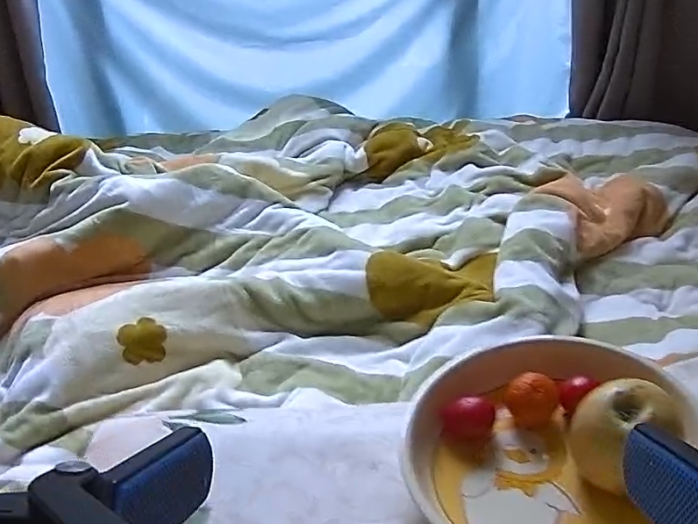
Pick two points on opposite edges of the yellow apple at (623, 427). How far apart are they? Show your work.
Real span ≈ 7.0 cm
Endpoints: (580, 475), (661, 387)
Span in pixels = sqrt((661 - 580)^2 + (475 - 387)^2) = 120 px
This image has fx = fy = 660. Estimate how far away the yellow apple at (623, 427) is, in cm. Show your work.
Depth = focal length * real span / span in pixels = 660 * 7.0 / 120 = 38.5 cm
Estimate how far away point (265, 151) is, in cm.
120.4
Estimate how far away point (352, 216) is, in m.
1.065
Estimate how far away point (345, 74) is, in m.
1.511
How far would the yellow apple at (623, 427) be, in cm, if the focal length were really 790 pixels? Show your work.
Depth = focal length * real span / span in pixels = 790 * 7.0 / 120 = 46.1 cm
